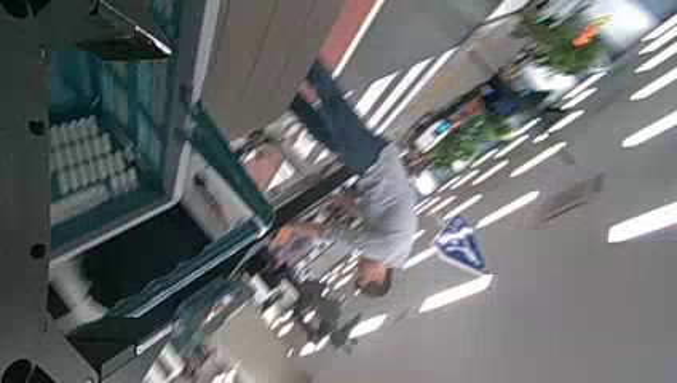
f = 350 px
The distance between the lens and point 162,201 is 0.412 m.
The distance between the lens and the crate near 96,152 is 0.397 m.
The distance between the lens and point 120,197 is 0.400 m.
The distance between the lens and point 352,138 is 1.814 m.
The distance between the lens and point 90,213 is 0.379 m.
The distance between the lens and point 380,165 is 1.855 m.
